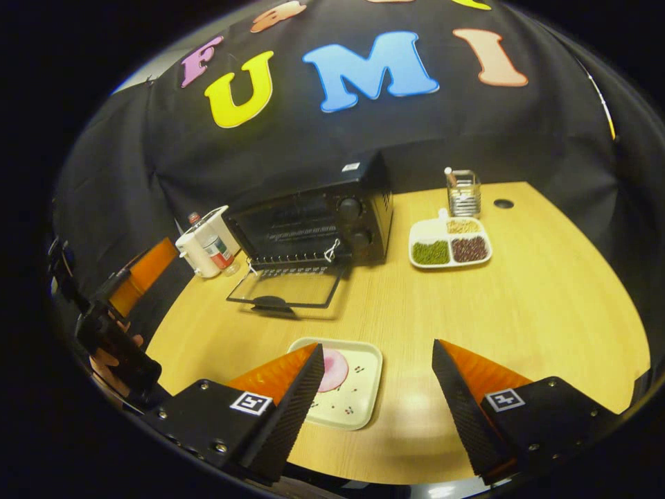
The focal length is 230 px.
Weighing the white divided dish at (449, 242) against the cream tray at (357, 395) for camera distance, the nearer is the cream tray.
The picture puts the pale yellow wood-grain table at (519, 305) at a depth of 23.1 cm.
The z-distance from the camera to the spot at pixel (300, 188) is 41.7 cm.
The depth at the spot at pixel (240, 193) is 86.4 cm.
